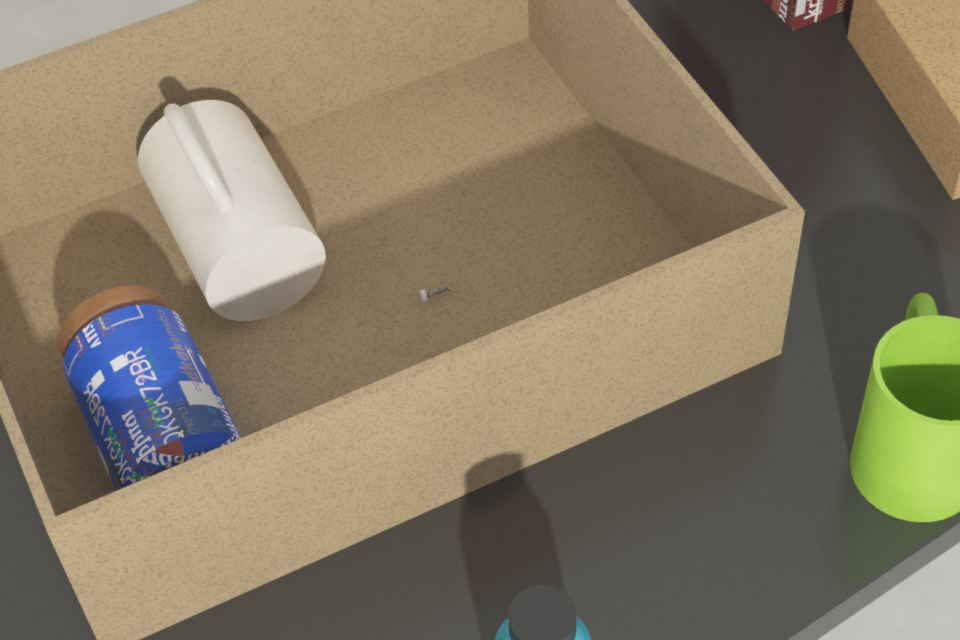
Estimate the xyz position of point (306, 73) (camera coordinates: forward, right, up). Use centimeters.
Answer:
(104.9, -10.7, 15.2)

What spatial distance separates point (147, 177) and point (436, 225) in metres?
0.17

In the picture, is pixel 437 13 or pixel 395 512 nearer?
pixel 395 512

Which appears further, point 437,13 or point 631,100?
point 437,13

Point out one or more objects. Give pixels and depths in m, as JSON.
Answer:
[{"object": "jar", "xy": [141, 384], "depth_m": 0.870}]

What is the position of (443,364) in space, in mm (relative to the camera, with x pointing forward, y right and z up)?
(811, -17, -21)

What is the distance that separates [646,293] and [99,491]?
0.31m

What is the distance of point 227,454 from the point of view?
0.78 meters

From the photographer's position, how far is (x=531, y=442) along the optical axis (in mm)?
900

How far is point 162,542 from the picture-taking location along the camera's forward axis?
0.81 metres

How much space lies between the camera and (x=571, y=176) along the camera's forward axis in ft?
3.41

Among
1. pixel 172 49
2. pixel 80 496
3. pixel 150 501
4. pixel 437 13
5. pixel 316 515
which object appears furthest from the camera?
pixel 437 13

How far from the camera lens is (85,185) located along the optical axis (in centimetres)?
103.1

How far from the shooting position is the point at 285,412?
941 mm

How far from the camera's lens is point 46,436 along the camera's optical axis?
0.94 m

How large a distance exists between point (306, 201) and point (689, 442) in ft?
0.93

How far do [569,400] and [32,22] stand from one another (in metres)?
1.64

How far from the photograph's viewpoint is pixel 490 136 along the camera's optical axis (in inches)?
41.89
